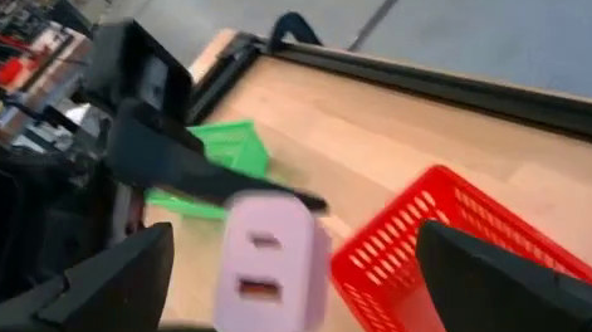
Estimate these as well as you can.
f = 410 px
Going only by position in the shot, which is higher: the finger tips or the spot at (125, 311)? the finger tips
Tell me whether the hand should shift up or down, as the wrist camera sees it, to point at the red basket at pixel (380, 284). down
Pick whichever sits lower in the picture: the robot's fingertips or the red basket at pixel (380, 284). the red basket at pixel (380, 284)
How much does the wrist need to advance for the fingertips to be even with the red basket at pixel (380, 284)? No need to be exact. ~166 millimeters
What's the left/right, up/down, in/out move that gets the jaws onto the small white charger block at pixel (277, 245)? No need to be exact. left by 6 millimeters / down by 7 millimeters / forward by 9 millimeters
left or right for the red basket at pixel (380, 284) right
